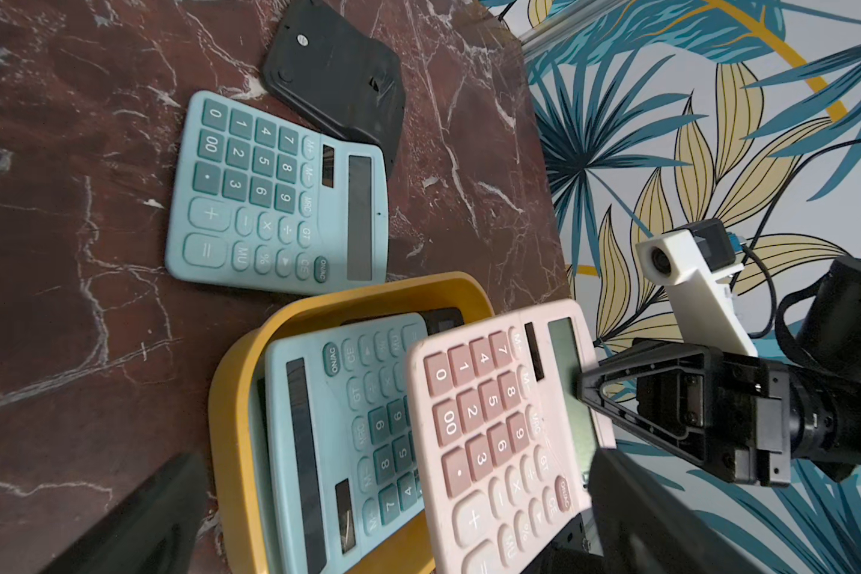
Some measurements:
Relative to the hand, does the pink calculator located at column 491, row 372 fall on the left or right?
right
Advance the TCP 0.2 m along its approach direction: would it remain short of the pink calculator?
No.
